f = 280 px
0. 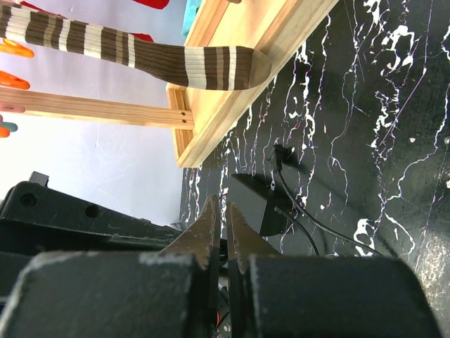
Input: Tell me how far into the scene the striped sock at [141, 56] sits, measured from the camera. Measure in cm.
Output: 29.4 cm.
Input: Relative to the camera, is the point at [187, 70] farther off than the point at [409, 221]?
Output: Yes.
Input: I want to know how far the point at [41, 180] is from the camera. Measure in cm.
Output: I'd estimate 16.8 cm.
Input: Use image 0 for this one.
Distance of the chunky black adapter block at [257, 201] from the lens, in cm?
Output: 39.1 cm, roughly.
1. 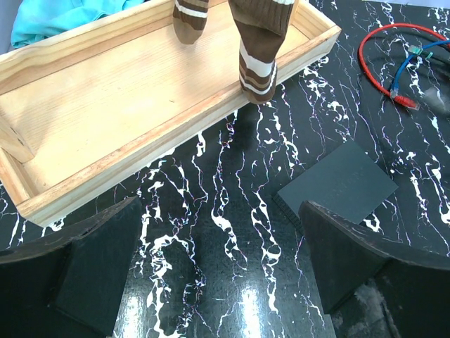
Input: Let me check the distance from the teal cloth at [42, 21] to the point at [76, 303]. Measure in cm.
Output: The distance is about 50.5 cm.
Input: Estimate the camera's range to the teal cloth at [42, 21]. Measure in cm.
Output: Around 42.8 cm.
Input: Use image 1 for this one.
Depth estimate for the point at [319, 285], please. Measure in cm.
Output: Somewhere near 12.4 cm.
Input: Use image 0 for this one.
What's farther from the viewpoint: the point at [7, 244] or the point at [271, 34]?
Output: Farther: the point at [271, 34]
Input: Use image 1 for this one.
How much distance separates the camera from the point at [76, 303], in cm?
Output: 8.3 cm.
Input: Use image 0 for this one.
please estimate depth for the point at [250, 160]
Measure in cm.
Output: I'd say 47.1 cm.
